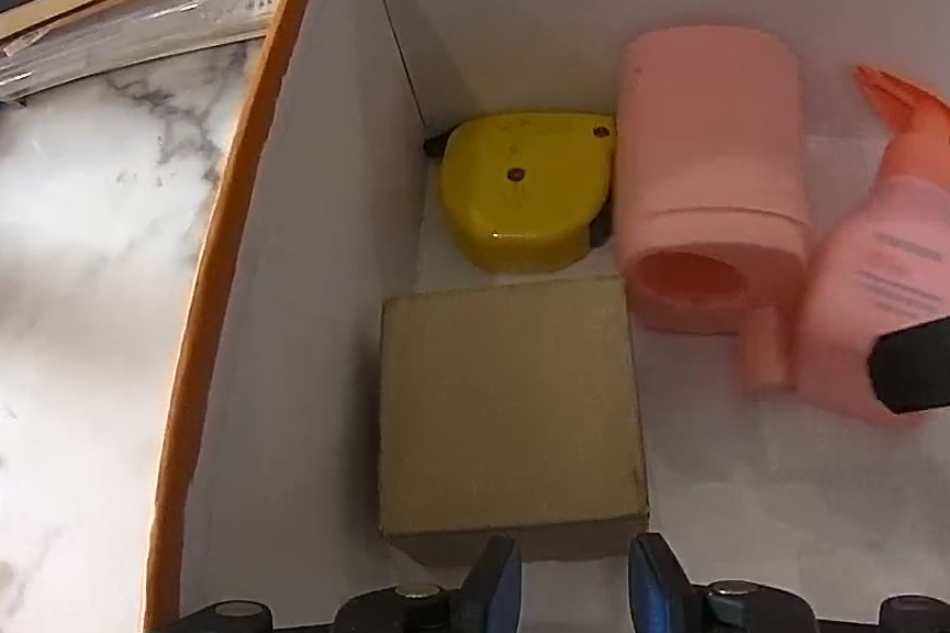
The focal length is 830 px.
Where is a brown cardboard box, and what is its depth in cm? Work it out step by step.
Position in the image: (510, 417)
Edge pixels: (380, 432), (638, 415)
Size in the image = √((638 − 380)² + (432 − 415)²) = 259 px
True size ≈ 5.7 cm
Distance from the camera = focal length × true size ÷ size in the image = 830 × 5.7 ÷ 259 = 18.3 cm
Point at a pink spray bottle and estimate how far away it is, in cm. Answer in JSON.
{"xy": [894, 268], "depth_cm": 19.5}
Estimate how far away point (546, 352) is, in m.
0.186
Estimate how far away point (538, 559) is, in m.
0.197
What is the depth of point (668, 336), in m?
0.234
